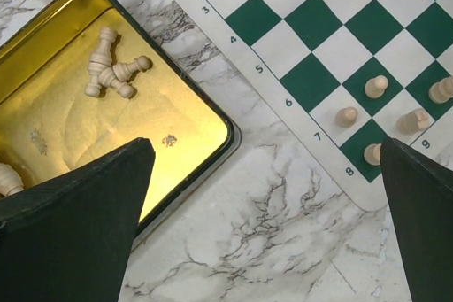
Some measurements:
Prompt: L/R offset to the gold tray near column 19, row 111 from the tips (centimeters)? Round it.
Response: With respect to the gripper tips, the lateral displacement of the gold tray near column 19, row 111 is 22 cm left.

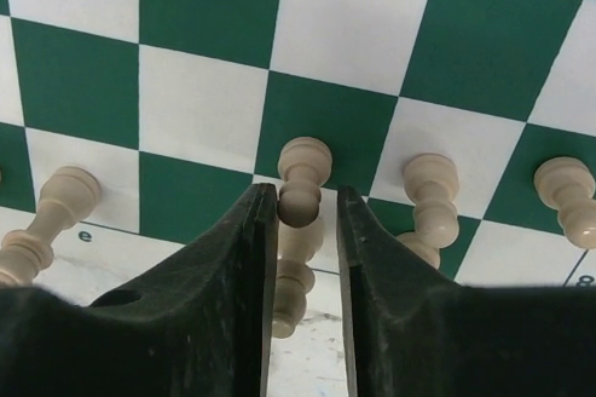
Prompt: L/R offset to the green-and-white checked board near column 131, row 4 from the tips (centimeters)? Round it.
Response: With respect to the gripper tips, the lateral displacement of the green-and-white checked board near column 131, row 4 is 5 cm left.

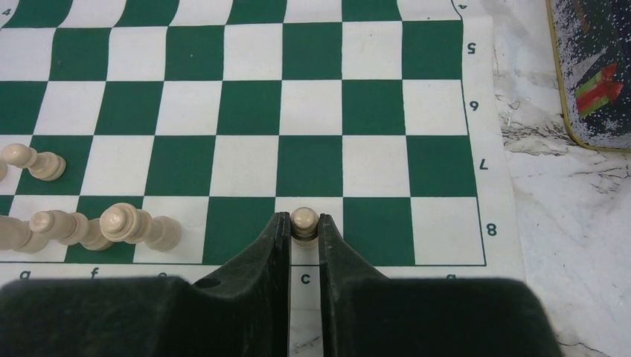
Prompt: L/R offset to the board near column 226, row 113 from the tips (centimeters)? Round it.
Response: With respect to the gripper tips, the lateral displacement of the board near column 226, row 113 is 5 cm left.

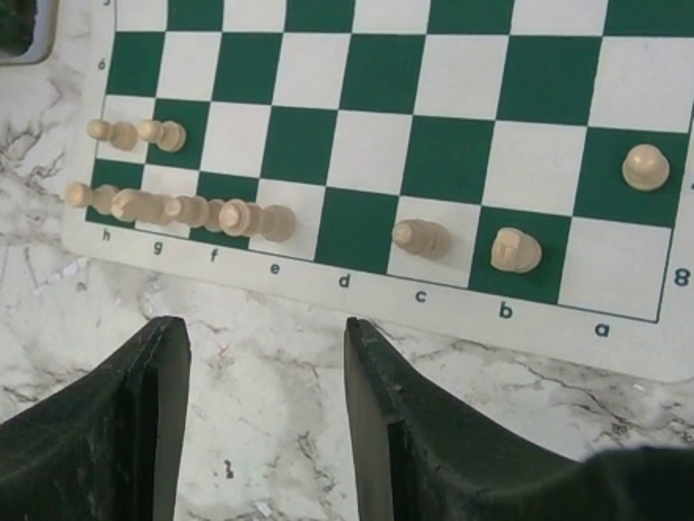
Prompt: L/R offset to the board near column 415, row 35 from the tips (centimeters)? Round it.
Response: With respect to the gripper tips, the lateral displacement of the board near column 415, row 35 is 6 cm right.

